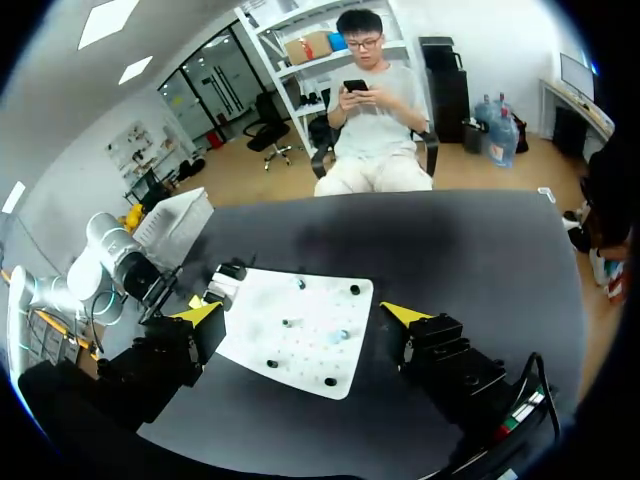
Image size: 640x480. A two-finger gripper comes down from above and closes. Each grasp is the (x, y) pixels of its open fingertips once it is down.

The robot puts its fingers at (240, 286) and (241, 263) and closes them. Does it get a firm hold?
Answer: Yes

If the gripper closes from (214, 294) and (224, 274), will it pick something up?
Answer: No

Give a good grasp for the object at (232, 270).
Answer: [[230, 284], [241, 264]]

